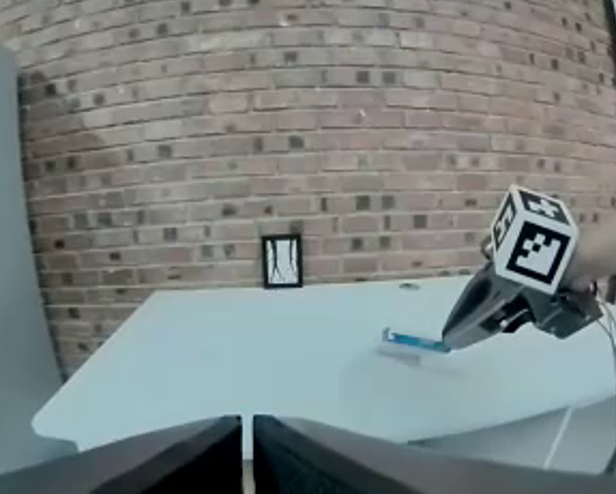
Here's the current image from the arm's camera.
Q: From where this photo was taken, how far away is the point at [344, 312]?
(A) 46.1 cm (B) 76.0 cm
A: (B) 76.0 cm
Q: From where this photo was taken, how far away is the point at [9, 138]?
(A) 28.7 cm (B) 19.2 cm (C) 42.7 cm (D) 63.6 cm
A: (D) 63.6 cm
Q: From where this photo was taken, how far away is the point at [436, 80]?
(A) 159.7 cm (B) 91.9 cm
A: (B) 91.9 cm
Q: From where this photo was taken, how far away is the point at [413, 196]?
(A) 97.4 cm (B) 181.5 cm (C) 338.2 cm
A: (A) 97.4 cm
